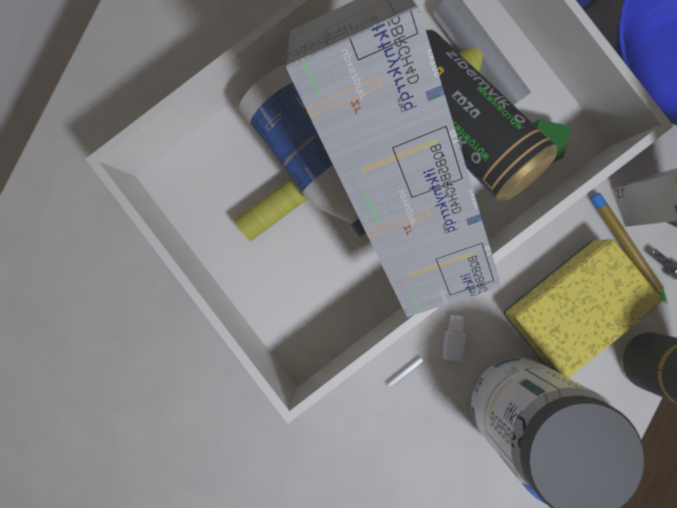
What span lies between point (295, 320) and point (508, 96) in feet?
0.91

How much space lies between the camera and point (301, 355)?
0.46m

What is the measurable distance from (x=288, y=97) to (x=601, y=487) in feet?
1.15

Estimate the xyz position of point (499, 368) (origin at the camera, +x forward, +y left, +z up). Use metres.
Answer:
(0.439, -0.142, -0.101)

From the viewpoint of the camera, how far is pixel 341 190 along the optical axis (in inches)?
15.21

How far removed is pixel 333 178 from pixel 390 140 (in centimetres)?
10.7

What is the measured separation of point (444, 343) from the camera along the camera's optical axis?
455mm

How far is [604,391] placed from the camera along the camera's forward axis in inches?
18.18

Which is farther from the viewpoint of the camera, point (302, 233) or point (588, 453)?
point (302, 233)

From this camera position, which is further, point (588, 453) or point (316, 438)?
point (316, 438)

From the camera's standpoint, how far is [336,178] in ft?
1.26

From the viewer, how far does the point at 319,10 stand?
420 mm

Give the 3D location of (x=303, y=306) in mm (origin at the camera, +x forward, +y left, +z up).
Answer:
(460, 32, -48)

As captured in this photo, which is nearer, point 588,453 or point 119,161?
point 588,453

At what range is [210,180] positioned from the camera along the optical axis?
461 millimetres

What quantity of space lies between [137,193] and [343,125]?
23.3 cm

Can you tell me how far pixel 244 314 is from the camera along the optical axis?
0.46 metres
